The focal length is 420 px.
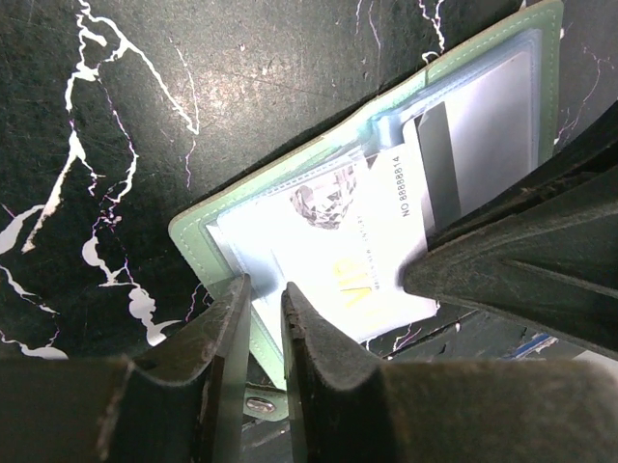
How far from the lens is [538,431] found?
0.104 feet

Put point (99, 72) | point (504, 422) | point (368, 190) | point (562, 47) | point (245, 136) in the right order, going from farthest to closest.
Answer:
point (562, 47)
point (368, 190)
point (245, 136)
point (99, 72)
point (504, 422)

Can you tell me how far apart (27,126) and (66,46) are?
0.071 ft

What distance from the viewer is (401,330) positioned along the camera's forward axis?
222 millimetres

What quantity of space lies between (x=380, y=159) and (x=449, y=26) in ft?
0.164

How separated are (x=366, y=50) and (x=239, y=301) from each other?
0.286ft

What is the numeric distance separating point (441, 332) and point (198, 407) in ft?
0.727

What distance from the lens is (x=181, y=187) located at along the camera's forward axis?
0.405 ft

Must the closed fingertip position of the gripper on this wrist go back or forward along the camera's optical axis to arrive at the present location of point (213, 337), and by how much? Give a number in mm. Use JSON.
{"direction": "back", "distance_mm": 60}

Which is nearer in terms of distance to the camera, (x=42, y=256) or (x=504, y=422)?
(x=504, y=422)

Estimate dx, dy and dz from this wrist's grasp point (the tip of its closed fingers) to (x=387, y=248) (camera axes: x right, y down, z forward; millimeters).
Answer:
(47, -13, 17)

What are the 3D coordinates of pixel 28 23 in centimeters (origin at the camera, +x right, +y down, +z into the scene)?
(-6.2, -4.6, 8.7)

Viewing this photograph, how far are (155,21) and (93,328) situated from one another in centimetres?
9.5

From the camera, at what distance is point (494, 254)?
14.7 cm

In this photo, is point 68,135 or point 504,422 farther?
point 68,135

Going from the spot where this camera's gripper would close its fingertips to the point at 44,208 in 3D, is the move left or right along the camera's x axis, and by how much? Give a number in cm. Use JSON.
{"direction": "left", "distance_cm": 5.5}

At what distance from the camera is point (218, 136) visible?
0.122 metres

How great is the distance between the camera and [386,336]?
0.709ft

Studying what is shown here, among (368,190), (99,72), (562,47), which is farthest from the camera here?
(562,47)

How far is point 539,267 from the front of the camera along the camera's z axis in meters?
0.143

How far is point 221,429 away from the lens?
6.7 centimetres

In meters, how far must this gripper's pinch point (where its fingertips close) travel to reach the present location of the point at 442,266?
0.065

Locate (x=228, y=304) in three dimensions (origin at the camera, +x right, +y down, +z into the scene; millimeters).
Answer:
(-22, 20, 112)

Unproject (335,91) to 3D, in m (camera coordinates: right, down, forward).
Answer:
(0.008, -0.045, 0.135)

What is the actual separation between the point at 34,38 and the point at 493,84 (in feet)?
0.480

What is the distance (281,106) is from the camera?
12.8 centimetres

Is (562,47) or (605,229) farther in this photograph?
(562,47)
